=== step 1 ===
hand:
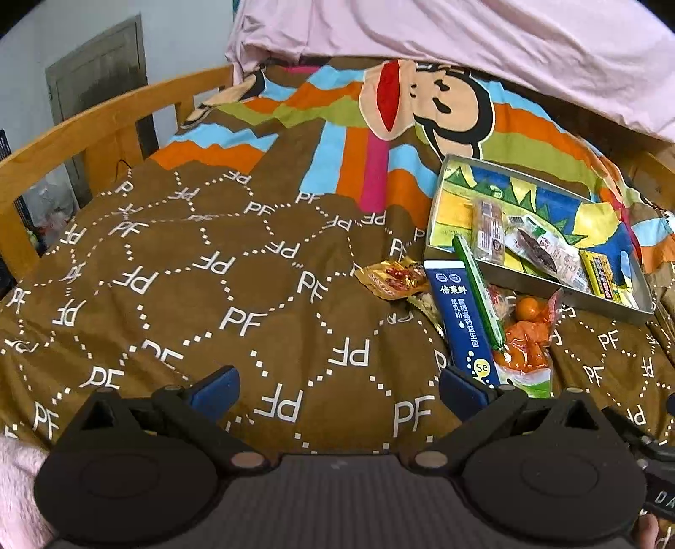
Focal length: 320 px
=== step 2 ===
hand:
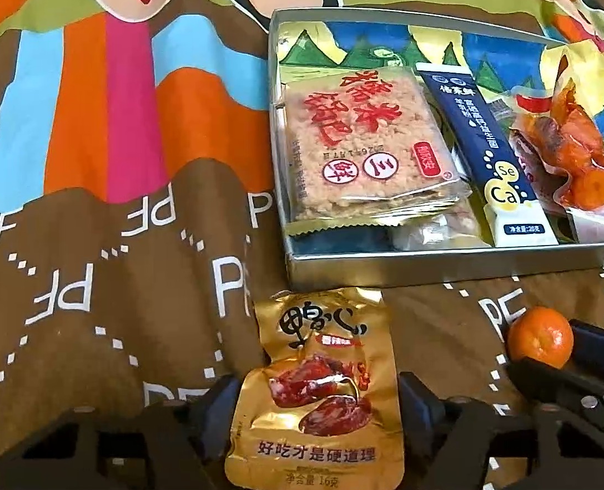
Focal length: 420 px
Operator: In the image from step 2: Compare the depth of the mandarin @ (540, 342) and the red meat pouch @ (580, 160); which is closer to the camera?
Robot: The mandarin.
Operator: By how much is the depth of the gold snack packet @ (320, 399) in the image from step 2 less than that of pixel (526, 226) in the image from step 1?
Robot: 26.7 cm.
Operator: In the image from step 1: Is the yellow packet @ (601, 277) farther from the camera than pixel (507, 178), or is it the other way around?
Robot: Pixel (507, 178).
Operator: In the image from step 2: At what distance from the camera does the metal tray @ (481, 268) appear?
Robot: About 19.0 cm.
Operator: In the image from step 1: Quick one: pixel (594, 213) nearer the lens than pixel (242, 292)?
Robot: No.
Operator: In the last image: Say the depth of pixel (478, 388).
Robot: About 16.2 cm.
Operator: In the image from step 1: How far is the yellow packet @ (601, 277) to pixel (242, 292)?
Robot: About 45.6 cm.
